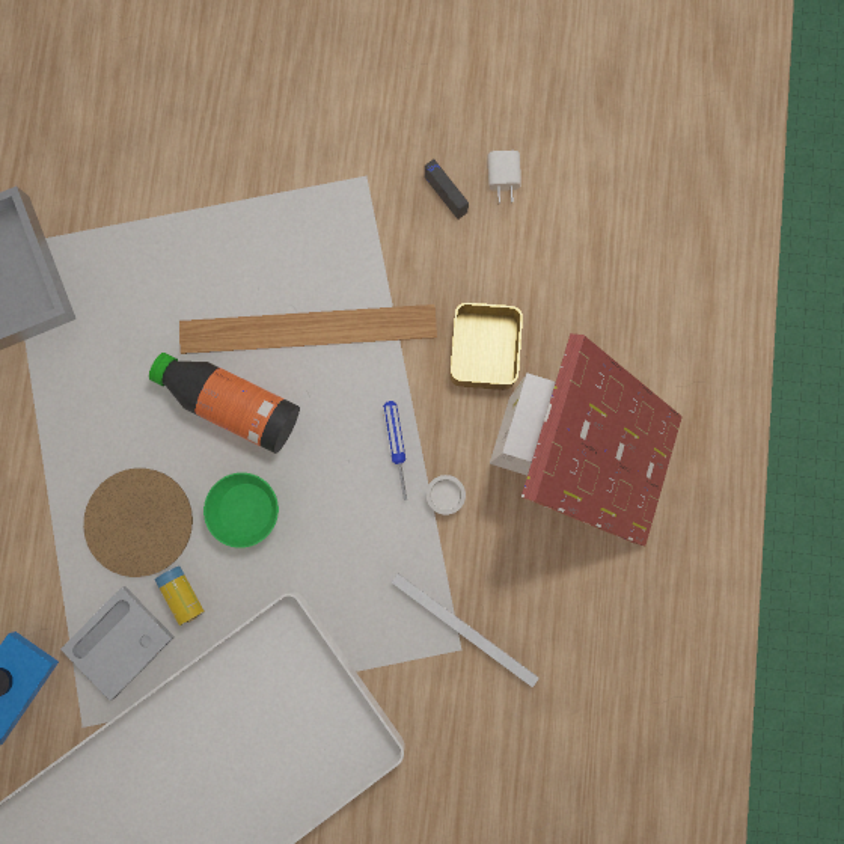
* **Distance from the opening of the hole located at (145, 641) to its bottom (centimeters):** 0.5 centimetres
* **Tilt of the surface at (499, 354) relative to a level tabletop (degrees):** 0°
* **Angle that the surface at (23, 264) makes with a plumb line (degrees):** 90°
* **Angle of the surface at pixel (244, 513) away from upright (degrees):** 90°
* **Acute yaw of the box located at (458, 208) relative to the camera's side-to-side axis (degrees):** 53°
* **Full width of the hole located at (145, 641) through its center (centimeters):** 1.1 centimetres
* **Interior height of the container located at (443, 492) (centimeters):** 1.3 centimetres
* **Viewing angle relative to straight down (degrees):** 6°
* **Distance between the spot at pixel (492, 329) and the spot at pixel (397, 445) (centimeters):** 15.0 centimetres
